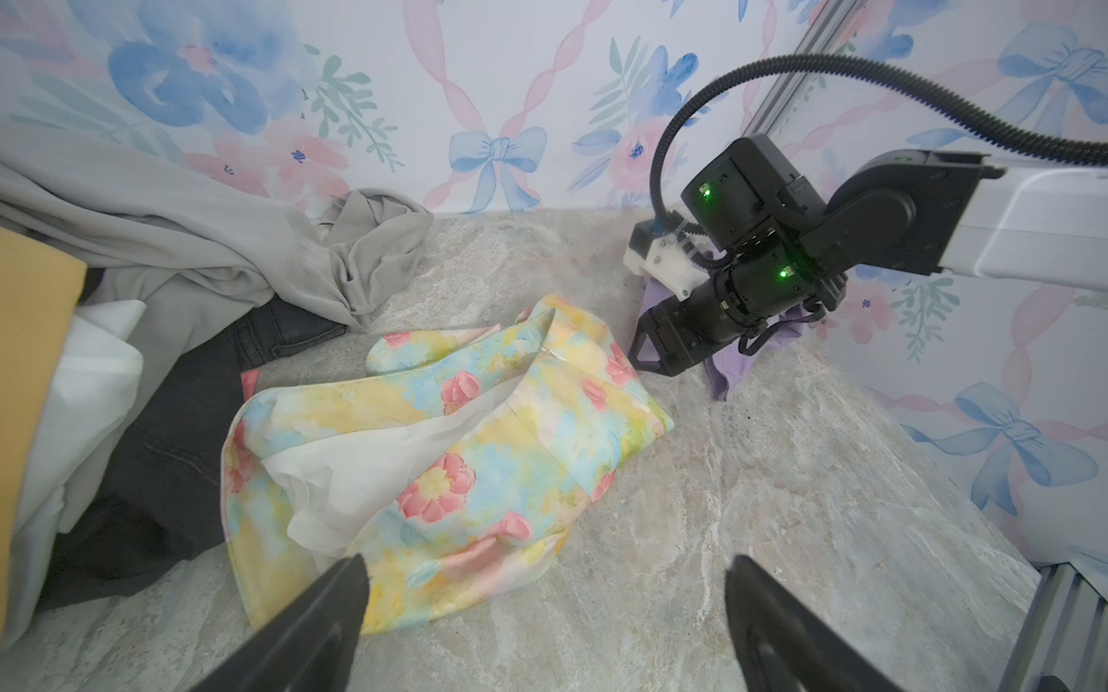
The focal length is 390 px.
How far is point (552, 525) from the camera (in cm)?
27.8
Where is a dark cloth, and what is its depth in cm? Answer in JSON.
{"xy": [148, 525], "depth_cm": 23.2}
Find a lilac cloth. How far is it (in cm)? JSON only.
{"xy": [729, 366], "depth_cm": 51.8}
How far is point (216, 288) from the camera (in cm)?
27.5
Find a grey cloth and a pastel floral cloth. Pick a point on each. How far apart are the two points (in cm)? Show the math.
Grey cloth: at (198, 248), depth ≈ 25.4 cm
Pastel floral cloth: at (471, 534), depth ≈ 25.6 cm
Difference in the image plane ≈ 25.1 cm
Depth difference = 25.6 - 25.4 = 0.2 cm
Total distance = √(difference in the image plane² + depth difference²) = √(25.1² + 0.2²) = 25.1 cm
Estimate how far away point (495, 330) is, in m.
0.358
